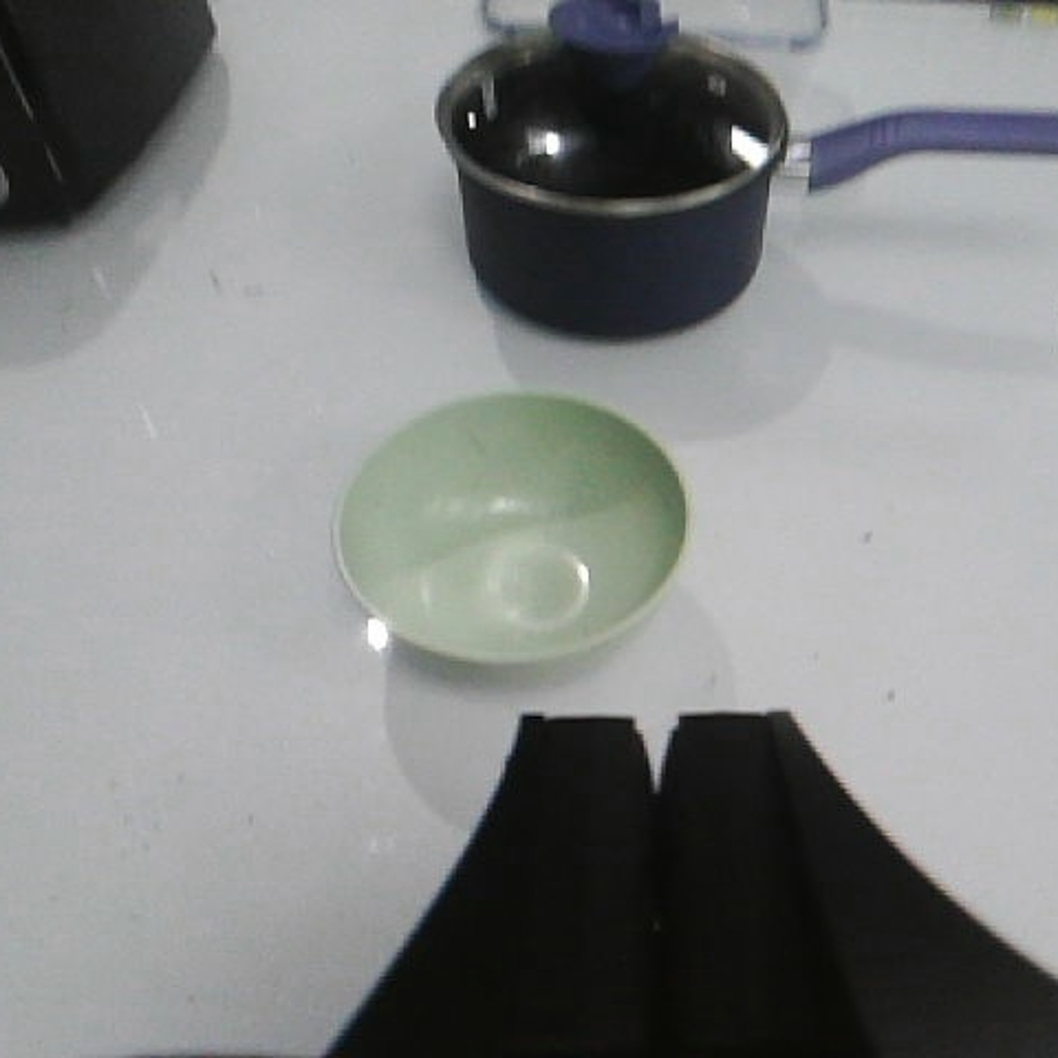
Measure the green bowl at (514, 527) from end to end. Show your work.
Real size ~ 13.5 cm
Edge pixels: (336, 527), (686, 527)
Size in pixels = 686 - 336 = 350 px
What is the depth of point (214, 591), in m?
0.453
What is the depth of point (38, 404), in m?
0.515
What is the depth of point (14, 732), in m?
0.408
